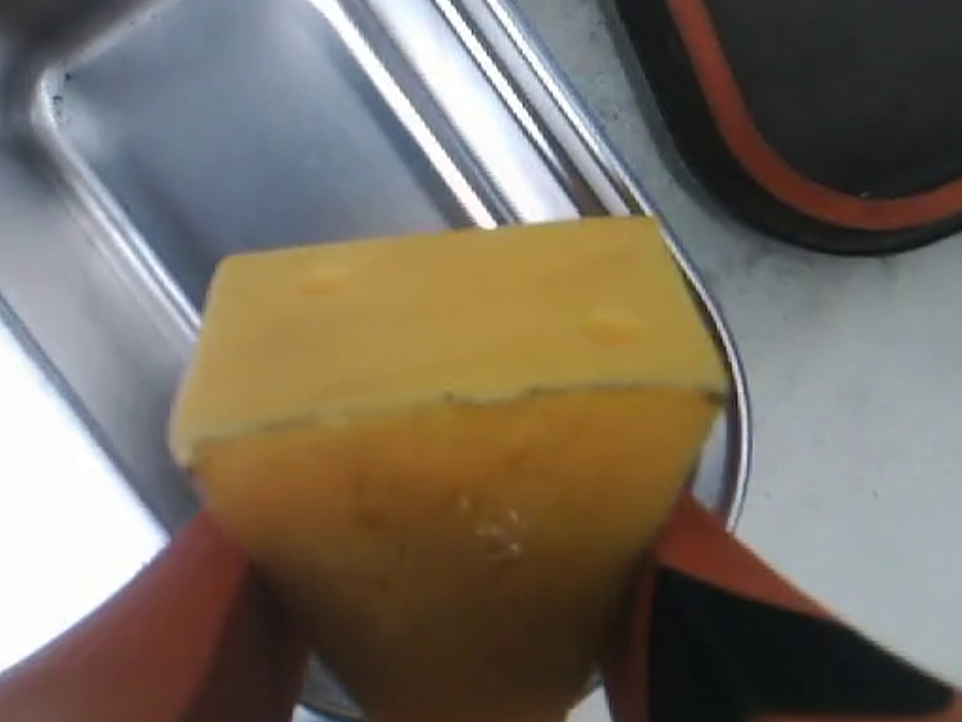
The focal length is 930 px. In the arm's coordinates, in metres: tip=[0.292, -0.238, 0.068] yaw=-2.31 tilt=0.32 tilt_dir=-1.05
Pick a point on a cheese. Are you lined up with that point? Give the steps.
Cheese: pixel (461, 396)
Going straight down, the gripper lands at: (451, 507)
Gap right in the image ≈ -0.004 m
Gap up in the image ≈ 0.022 m
Image right, in the arm's axes = (cos(yaw), sin(yaw)) = (cos(-2.31), sin(-2.31)) = (-0.674, -0.739)
Image up, in the arm's axes = (-sin(yaw), cos(yaw)) = (0.739, -0.674)
Move = gap right × image right + gap up × image up = -0.004 × (-0.674, -0.739) + 0.022 × (0.739, -0.674) = (0.019, -0.012) m
New position = tip + move = (0.292, -0.238) + (0.019, -0.012) = (0.311, -0.250) m
Distance to move = √(0.019² + (-0.012)²) = 0.022 m
Lined up (within 0.02 m)? 0.022 ≥ 0.02, so no
